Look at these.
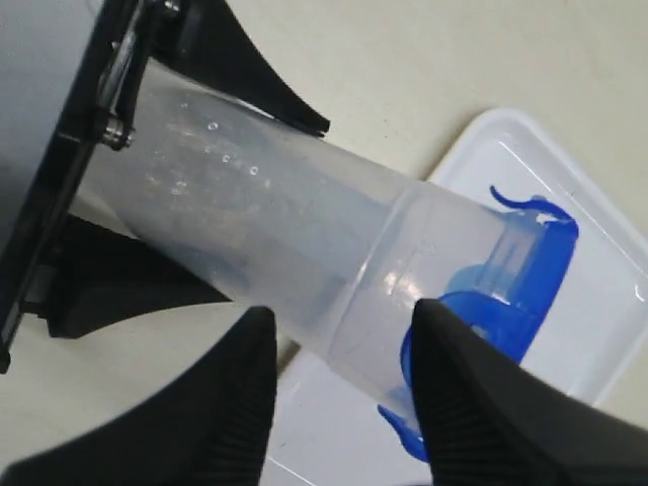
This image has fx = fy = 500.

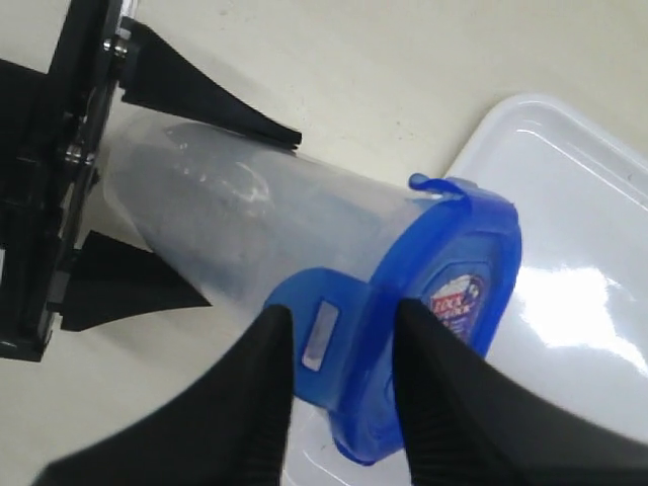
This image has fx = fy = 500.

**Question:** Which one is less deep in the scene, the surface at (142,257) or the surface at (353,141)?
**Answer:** The surface at (142,257)

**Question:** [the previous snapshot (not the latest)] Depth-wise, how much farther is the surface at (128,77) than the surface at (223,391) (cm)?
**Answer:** 5.9 cm

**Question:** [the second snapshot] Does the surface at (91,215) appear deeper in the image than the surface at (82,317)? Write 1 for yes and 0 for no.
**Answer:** 1

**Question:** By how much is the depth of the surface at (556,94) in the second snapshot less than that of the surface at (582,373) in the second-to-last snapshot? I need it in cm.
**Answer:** 5.1 cm

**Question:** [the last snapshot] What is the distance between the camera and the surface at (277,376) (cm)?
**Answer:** 9.3 cm

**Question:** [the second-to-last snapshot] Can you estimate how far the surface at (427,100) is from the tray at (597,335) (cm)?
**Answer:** 19.8 cm

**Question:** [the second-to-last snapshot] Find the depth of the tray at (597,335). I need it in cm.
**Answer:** 33.6 cm

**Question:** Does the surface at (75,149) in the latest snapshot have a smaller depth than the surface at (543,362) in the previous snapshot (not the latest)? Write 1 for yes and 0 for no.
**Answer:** 1

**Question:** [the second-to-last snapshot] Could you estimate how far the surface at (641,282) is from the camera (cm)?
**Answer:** 34.2 cm

